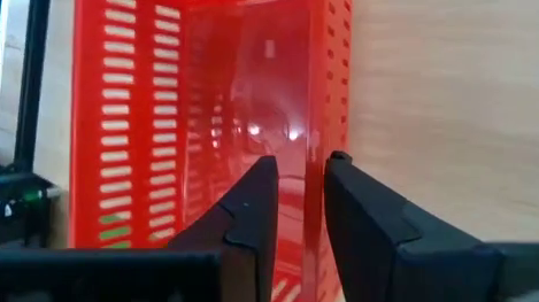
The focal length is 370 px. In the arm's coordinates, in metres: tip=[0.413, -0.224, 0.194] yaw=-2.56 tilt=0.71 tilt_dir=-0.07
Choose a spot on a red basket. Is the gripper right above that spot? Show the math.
Red basket: pixel (202, 71)
Going straight down, the gripper lands at: (361, 158)
Offset right in the image ≈ -0.086 m
Offset up in the image ≈ 0.041 m
Image right, in the arm's axes = (cos(yaw), sin(yaw)) = (cos(-2.56), sin(-2.56)) = (-0.836, -0.549)
Image up, in the arm's axes = (-sin(yaw), cos(yaw)) = (0.549, -0.836)
Move = offset right × image right + offset up × image up = -0.086 × (-0.836, -0.549) + 0.041 × (0.549, -0.836) = (0.094, 0.013) m
New position = tip + move = (0.413, -0.224) + (0.094, 0.013) = (0.507, -0.211) m
Length of the move = √(0.094² + 0.013²) = 0.095 m
Lined up (within 0.02 m)? 0.095 ≥ 0.02, so no
